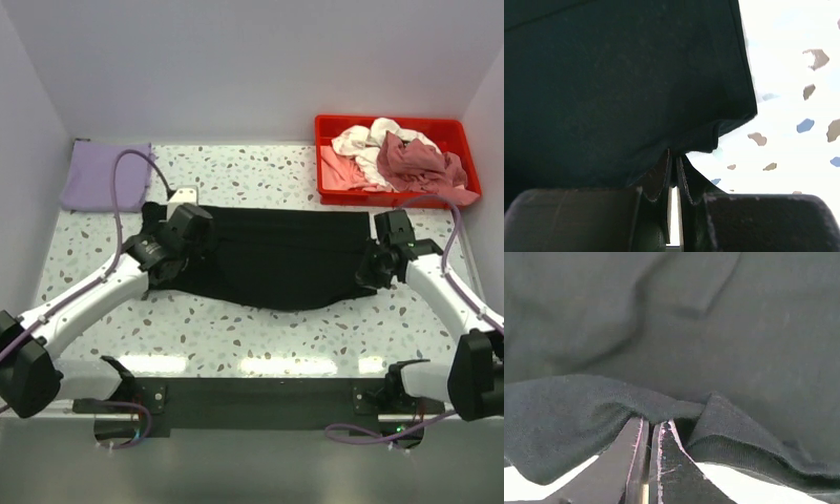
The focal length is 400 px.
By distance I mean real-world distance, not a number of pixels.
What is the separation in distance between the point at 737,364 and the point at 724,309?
0.136 feet

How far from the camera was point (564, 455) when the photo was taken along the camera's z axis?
7.07 inches

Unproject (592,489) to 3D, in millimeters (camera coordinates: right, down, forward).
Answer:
(-16, 22, 81)

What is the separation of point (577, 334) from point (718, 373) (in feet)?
0.349

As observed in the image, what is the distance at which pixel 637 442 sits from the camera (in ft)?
0.363

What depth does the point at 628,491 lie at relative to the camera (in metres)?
0.081

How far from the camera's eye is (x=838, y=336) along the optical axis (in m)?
0.285

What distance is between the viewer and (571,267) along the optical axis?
0.283 meters

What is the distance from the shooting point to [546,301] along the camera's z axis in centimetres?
28.5

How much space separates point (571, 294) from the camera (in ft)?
0.933

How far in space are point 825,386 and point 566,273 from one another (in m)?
0.206

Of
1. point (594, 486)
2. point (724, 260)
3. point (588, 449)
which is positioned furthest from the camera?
point (724, 260)

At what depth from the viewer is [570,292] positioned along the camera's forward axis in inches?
11.19

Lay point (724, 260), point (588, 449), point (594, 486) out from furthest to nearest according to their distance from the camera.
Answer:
point (724, 260) → point (588, 449) → point (594, 486)

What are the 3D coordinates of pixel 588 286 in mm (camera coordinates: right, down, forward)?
(-61, -66, 284)

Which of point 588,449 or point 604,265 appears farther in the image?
point 604,265

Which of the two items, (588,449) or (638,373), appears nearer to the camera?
(588,449)

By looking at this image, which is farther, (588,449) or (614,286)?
(614,286)

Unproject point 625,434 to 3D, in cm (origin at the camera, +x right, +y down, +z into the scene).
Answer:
(-1.4, 1.7, 11.9)

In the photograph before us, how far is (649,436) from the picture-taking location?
0.119m

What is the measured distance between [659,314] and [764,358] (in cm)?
8.3

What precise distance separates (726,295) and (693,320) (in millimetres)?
29

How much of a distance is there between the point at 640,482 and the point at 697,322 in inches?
8.17
